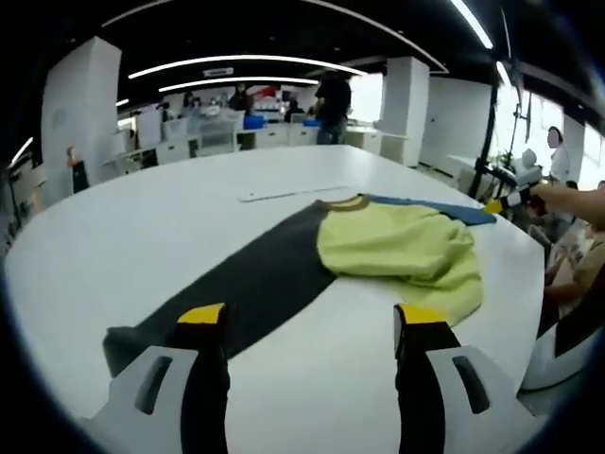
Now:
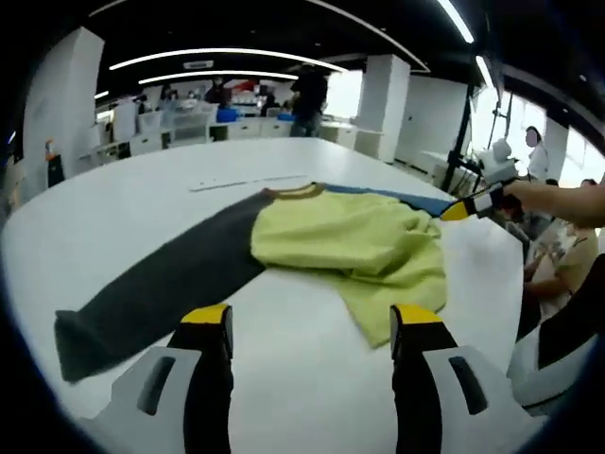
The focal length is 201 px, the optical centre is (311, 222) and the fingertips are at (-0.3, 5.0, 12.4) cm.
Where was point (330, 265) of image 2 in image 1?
[392, 272]
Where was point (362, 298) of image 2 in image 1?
[417, 300]
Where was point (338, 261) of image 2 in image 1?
[398, 269]
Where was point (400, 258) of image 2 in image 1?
[447, 265]
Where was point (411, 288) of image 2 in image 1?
[456, 290]
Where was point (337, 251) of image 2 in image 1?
[397, 260]
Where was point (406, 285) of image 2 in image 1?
[452, 287]
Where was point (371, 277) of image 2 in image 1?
[424, 282]
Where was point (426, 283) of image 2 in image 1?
[467, 285]
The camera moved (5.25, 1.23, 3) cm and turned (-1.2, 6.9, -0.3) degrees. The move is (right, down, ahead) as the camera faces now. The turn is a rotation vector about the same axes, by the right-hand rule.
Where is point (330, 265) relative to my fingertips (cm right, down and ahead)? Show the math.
Same point in image 1: (392, 272)
Lens distortion: too large to triangulate
Depth by eye ≈ 21.4 cm
Right of the camera = (x - centre x) · depth / focal length = (330 - 311) · 21.4 / 201 = 2.0 cm
Down from the camera = (y - centre y) · depth / focal length = (265 - 222) · 21.4 / 201 = 4.6 cm
Offset = (right, down, depth) - fingertips = (2.0, 4.6, 21.4) - (-0.3, 5.0, 12.4) = (2.3, -0.4, 9.0) cm
Between the fingers? no
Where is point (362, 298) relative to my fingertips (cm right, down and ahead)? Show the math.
Same point in image 1: (417, 300)
Lens distortion: too large to triangulate
Depth by eye ≈ 19.7 cm
Right of the camera ≈ 5.4 cm
Down from the camera ≈ 8.0 cm
Offset = (right, down, depth) - fingertips = (5.4, 8.0, 19.7) - (-0.3, 5.0, 12.4) = (5.7, 3.0, 7.3) cm
Between the fingers? no
